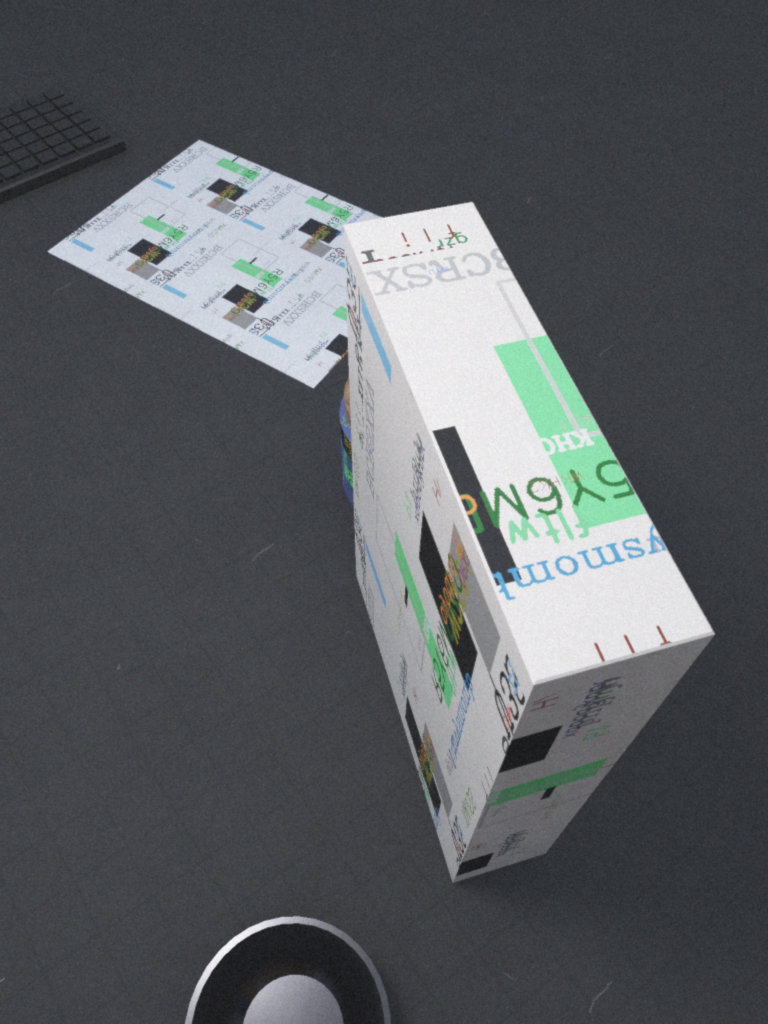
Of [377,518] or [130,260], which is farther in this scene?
[130,260]

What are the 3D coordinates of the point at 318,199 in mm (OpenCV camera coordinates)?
(-63, -300, 802)

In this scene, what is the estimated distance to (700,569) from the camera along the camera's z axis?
57.7 centimetres

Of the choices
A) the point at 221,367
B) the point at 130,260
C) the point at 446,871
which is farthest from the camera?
the point at 130,260

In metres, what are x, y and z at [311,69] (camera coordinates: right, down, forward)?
(-0.081, -0.494, 0.933)

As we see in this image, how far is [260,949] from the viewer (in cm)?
42.9

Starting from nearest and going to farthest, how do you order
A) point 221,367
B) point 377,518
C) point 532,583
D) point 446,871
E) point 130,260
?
1. point 532,583
2. point 377,518
3. point 446,871
4. point 221,367
5. point 130,260

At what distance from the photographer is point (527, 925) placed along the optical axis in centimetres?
45.2

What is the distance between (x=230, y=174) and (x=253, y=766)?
0.587m

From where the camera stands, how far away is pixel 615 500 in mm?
261

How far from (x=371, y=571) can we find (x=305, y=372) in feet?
0.796

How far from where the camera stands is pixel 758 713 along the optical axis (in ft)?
1.706

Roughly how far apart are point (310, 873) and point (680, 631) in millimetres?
311

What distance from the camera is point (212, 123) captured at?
0.872 meters

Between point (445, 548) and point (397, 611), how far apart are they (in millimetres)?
145

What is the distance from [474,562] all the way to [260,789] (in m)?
0.293

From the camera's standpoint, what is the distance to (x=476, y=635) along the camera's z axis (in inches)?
10.93

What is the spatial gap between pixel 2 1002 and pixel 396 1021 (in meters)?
0.203

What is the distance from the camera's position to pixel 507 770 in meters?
0.295

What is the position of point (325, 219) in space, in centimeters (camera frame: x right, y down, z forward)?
(-5.5, -27.5, 78.5)

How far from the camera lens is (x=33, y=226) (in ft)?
2.546

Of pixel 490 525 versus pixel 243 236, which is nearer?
pixel 490 525
